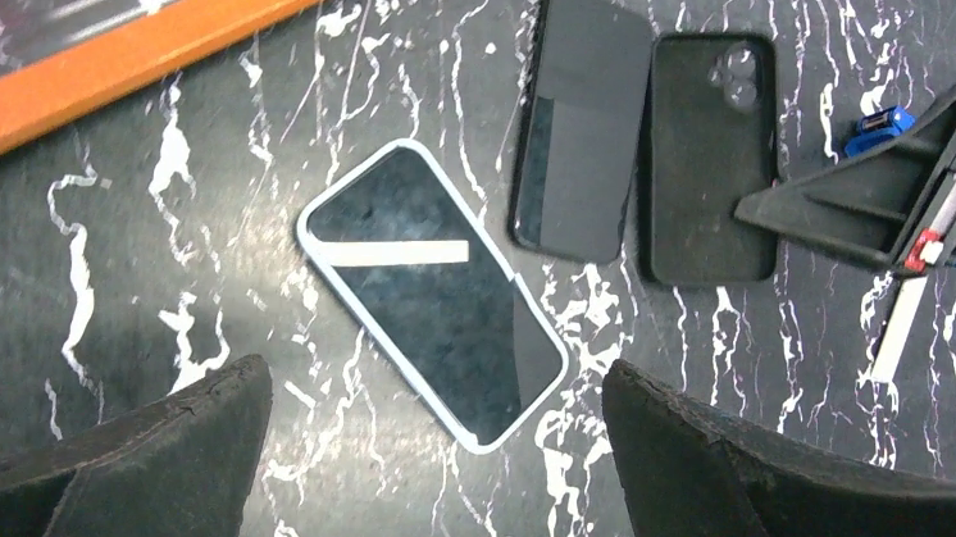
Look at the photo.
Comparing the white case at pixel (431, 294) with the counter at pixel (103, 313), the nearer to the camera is the counter.
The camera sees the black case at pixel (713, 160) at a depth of 32.8 centimetres.
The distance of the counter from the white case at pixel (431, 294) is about 14.1 centimetres.
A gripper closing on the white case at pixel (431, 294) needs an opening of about 7.8 centimetres.
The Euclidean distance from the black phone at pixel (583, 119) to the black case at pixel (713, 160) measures 8.7 centimetres.
